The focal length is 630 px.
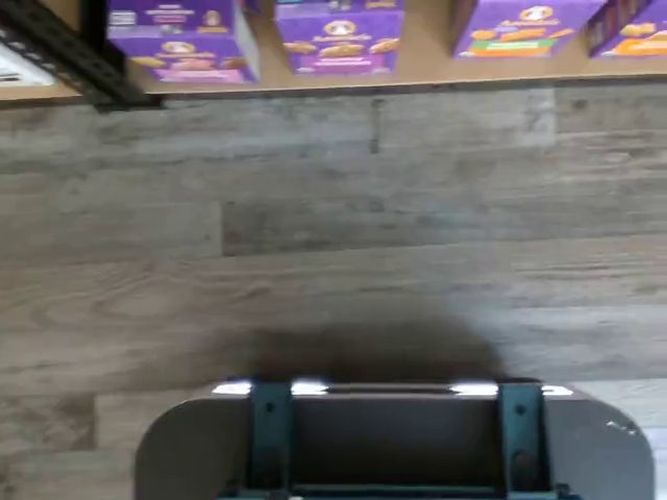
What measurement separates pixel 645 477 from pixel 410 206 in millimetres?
486

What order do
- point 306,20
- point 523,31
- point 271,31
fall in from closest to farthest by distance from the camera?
point 306,20 < point 523,31 < point 271,31

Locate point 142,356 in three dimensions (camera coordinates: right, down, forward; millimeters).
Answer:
(-301, 143, 947)

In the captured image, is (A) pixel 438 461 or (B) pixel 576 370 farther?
(B) pixel 576 370

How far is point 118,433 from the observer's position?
3.099ft

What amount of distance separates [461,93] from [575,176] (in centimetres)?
21.0

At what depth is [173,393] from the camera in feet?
3.097

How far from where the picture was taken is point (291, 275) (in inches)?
37.14

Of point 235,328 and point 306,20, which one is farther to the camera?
point 235,328

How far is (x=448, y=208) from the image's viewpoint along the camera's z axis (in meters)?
0.940

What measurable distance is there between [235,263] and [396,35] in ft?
1.337

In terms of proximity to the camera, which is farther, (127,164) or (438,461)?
(127,164)

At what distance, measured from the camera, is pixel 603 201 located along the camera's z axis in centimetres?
93.4

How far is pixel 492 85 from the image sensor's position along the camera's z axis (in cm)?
94.3

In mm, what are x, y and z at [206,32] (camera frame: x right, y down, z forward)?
(-146, -246, 681)

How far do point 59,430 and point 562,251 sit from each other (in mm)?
795

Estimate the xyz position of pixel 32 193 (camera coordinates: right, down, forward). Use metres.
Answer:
(-0.470, -0.103, 0.960)

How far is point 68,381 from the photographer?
3.114ft

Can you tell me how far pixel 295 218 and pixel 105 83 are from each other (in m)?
0.314

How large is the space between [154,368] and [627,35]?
789mm

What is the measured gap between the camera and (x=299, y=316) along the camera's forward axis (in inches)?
37.05

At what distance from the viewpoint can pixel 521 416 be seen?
0.574 m

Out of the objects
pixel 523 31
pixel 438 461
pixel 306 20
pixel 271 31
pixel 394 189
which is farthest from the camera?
pixel 394 189
